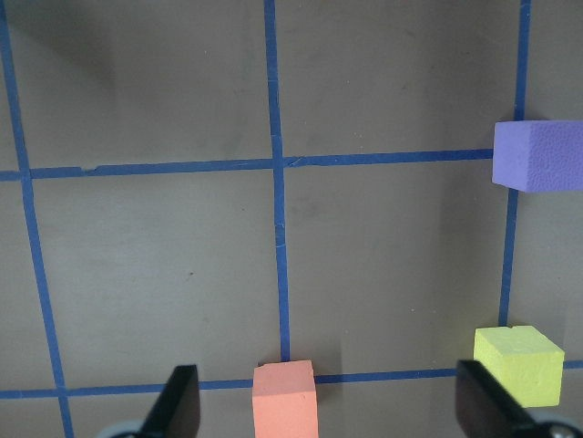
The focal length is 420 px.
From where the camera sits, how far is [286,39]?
383 mm

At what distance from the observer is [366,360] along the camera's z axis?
0.454 meters

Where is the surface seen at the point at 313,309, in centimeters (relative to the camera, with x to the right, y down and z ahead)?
(2.1, 9.4, 44.0)

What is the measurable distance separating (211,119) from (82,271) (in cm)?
20.0

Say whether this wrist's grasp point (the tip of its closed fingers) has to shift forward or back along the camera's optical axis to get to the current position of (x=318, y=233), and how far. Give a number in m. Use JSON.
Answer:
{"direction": "forward", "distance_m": 0.262}

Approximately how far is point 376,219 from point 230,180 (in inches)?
5.88

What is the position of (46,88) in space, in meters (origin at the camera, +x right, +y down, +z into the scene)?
(-0.225, -0.119, 0.386)

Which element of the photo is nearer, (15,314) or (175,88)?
(175,88)

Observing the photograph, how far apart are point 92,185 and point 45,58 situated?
0.393 feet

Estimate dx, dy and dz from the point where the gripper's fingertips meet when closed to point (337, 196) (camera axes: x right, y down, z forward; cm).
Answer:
(3.1, -8.0, 25.5)

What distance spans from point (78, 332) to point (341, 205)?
30.0 cm

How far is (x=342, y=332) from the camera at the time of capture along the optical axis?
1.464ft

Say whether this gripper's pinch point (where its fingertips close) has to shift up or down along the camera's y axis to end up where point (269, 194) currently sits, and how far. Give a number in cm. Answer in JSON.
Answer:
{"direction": "up", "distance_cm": 8.1}

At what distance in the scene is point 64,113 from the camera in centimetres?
39.1

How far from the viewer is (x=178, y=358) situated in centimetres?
44.7

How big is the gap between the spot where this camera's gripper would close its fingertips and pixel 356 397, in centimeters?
33.8

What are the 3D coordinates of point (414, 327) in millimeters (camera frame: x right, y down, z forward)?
(127, 114, 448)

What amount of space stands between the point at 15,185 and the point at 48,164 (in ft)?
0.128

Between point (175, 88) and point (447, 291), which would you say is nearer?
point (175, 88)

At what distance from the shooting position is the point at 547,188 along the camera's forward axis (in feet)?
1.168

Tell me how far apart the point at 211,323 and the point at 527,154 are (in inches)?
13.19

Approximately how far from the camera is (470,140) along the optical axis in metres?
0.408

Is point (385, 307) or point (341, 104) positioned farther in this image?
point (385, 307)

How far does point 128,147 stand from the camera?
1.309 feet

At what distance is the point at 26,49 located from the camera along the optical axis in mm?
379
